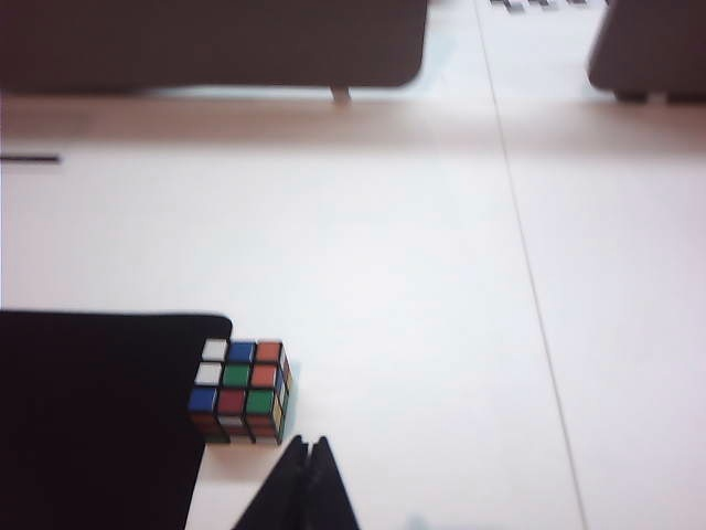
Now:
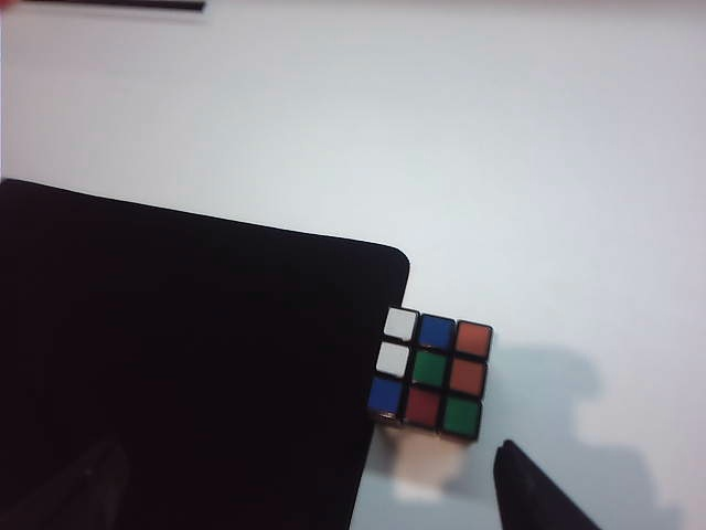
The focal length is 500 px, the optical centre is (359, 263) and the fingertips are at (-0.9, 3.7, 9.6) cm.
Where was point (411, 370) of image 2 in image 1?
[222, 379]
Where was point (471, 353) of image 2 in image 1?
[267, 360]
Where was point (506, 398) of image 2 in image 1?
[308, 407]
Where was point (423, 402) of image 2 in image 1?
[231, 399]
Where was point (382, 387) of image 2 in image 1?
[199, 394]
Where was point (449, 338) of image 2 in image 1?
[251, 353]
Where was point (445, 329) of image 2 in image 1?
[248, 349]
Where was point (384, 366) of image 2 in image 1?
[201, 379]
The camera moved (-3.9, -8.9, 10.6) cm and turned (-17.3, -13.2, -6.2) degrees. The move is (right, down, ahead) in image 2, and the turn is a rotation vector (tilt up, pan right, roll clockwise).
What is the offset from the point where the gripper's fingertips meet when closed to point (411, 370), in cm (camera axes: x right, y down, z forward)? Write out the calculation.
In image 1: (222, 379)
Lens distortion: small
With the camera's turn undone = (222, 379) rotated by (17.3, 13.2, 6.2) degrees = (340, 216)
Disparity in y = 216 - 370 = -154 px
Pixels from centre = 216 - 263 = -47 px
Depth = (focal length · move down - pixels from centre · move ahead) / disparity = (500 · (-8.9) - (-47) · 10.6) / (-154) = (-4450 - (-498.2)) / (-154) = -3951.8 / (-154) = 25.7 cm
Right of the camera = (x - centre x) · depth / focal length = (411 - 359) · 25.7 / 500 = 2.7 cm
Down from the camera = (y - centre y) · depth / focal length = (370 - 263) · 25.7 / 500 = 5.5 cm
From the fingertips = (right, down, depth) - fingertips = (2.7, 5.5, 25.7) - (-0.9, 3.7, 9.6) = (3.6, 1.8, 16.1) cm
If I closed now, would that point be between the fingertips? no
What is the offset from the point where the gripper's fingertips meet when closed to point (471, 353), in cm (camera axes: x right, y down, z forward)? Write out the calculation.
In image 1: (267, 360)
Lens distortion: small
With the camera's turn undone = (267, 360) rotated by (17.3, 13.2, 6.2) degrees = (383, 203)
Disparity in y = 203 - 353 = -150 px
Pixels from centre = 203 - 263 = -60 px
Depth = (focal length · move down - pixels from centre · move ahead) / disparity = (500 · (-8.9) - (-60) · 10.6) / (-150) = (-4450 - (-636)) / (-150) = -3814 / (-150) = 25.4 cm
Right of the camera = (x - centre x) · depth / focal length = (471 - 359) · 25.4 / 500 = 5.7 cm
Down from the camera = (y - centre y) · depth / focal length = (353 - 263) · 25.4 / 500 = 4.6 cm
From the fingertips = (right, down, depth) - fingertips = (5.7, 4.6, 25.4) - (-0.9, 3.7, 9.6) = (6.6, 0.9, 15.8) cm
If I closed now, would that point be between the fingertips? no
